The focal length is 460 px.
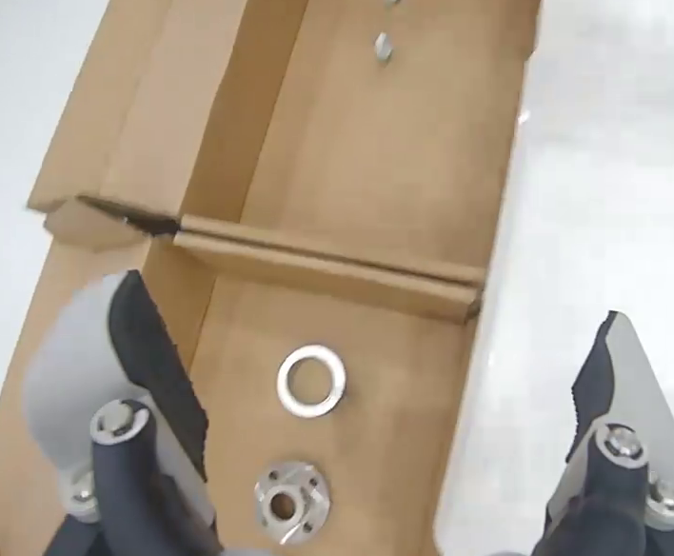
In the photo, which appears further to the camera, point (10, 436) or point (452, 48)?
point (10, 436)

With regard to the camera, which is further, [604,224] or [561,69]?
[561,69]

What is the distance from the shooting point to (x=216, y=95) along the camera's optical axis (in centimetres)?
34.5

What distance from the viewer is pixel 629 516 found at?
0.216ft

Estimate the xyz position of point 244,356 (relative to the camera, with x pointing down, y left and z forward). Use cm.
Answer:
(6.1, 7.1, 35.5)

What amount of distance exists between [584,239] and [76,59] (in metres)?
1.615

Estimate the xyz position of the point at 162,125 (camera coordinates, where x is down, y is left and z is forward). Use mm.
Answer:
(-130, 149, 402)

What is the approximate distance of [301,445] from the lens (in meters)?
0.327

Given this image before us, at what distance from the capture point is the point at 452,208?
34.6 cm

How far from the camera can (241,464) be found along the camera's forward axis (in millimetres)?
335

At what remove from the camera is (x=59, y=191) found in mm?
480

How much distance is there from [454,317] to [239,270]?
0.162 m

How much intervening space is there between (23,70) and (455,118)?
1.626 meters

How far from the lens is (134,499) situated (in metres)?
0.072

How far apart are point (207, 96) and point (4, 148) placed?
55.49 inches

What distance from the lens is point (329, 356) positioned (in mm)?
326

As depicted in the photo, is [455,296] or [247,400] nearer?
[455,296]
